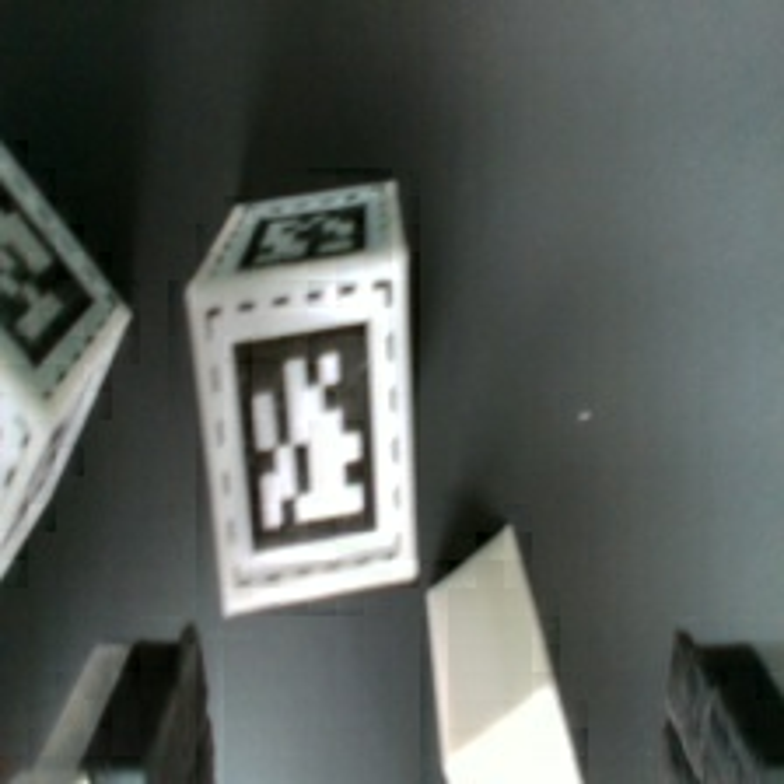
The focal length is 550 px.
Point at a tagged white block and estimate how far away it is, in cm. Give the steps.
Position in the image: (299, 313)
Edges: (200, 411), (408, 387)
Size in pixels = √((408 − 200)² + (411 − 387)²) = 209 px
True size ≈ 3.1 cm
Distance from the camera = focal length × true size / size in pixels = 550 × 3.1 / 209 = 8.2 cm
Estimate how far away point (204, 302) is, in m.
0.078
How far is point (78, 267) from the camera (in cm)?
10.3
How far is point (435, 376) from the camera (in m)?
0.115
